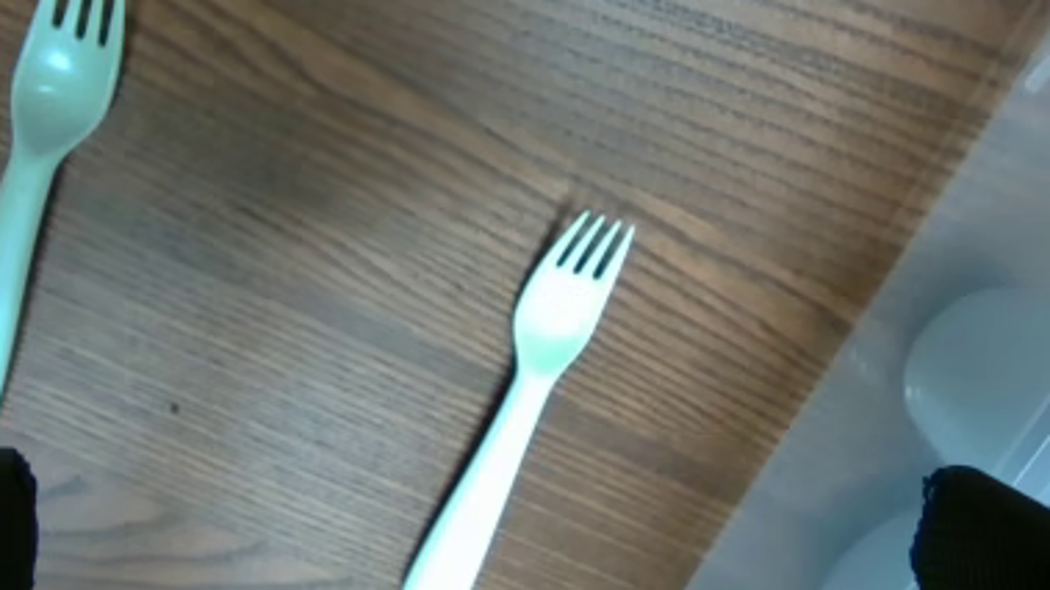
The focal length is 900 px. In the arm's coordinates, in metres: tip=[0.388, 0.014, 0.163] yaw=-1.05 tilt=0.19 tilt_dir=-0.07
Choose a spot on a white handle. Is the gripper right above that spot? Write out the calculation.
White handle: at (444, 566)
Spot straight below the gripper: (417, 120)
Error right in the image ≈ 0.007 m
Error up in the image ≈ -0.151 m
Image right, in the arm's axes = (cos(yaw), sin(yaw)) = (cos(-1.05), sin(-1.05)) = (0.498, -0.867)
Image up, in the arm's axes = (-sin(yaw), cos(yaw)) = (0.867, 0.498)
Move = error right × image right + error up × image up = 0.007 × (0.498, -0.867) + (-0.151) × (0.867, 0.498) = (-0.127, -0.081) m
Target = tip + move = (0.388, 0.014) + (-0.127, -0.081) = (0.261, -0.067) m
Length of the move = √((-0.127)² + (-0.081)²) = 0.151 m
Lined up (within 0.02 m)? 0.151 ≥ 0.02, so no
